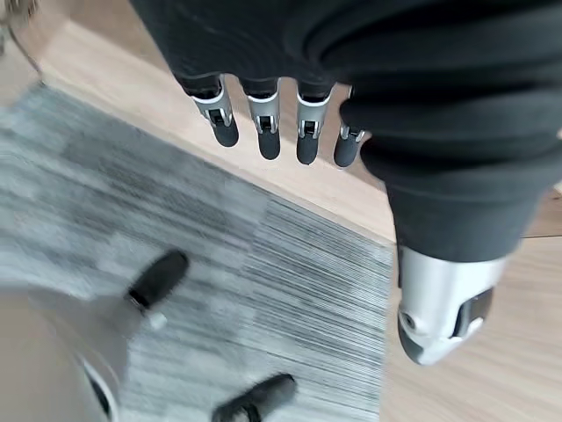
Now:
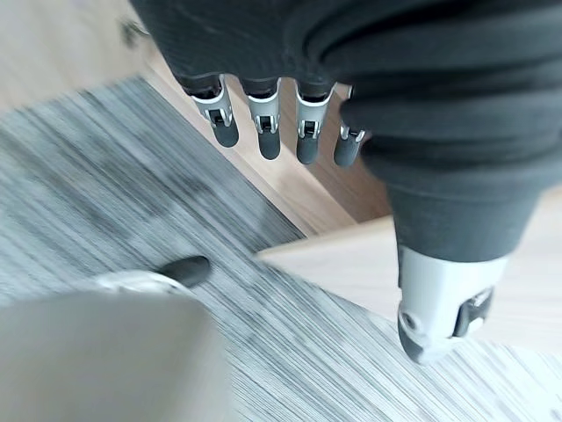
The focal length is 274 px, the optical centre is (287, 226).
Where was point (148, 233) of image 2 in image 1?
[115, 251]
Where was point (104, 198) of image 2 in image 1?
[55, 230]
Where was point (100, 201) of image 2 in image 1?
[53, 235]
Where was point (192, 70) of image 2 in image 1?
on the gripper
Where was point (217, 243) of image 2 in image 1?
[192, 237]
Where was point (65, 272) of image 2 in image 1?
hidden
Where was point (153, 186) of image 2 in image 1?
[101, 201]
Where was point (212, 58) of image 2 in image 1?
on the gripper
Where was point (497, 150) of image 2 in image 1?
on the gripper
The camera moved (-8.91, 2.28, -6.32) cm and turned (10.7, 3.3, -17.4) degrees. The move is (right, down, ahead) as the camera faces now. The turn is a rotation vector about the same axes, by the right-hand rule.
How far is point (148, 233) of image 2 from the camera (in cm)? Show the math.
Match in image 1: (115, 251)
Lens distortion: small
Without the rotation = (115, 251) rotated by (-10.7, -3.3, 17.4) degrees = (82, 246)
Disparity in x = 82 - 148 = -66 px
Pixels from centre = 82 - 287 = -205 px
Depth = (focal length * move right - pixels from centre * move ahead) / disparity = (274 * (-8.91) - (-205) * (-6.32)) / (-66) = (-2441.34 - 1295.6) / (-66) = -3736.94 / (-66) = 56.6 cm
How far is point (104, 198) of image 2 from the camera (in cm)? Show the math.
Match in image 1: (55, 230)
Lens distortion: small
Without the rotation = (55, 230) rotated by (-10.7, -3.3, 17.4) degrees = (30, 206)
Disparity in x = 30 - 104 = -74 px
Pixels from centre = 30 - 287 = -257 px
Depth = (focal length * move right - pixels from centre * move ahead) / disparity = (274 * (-8.91) - (-257) * (-6.32)) / (-74) = (-2441.34 - 1624.24) / (-74) = -4065.58 / (-74) = 54.9 cm
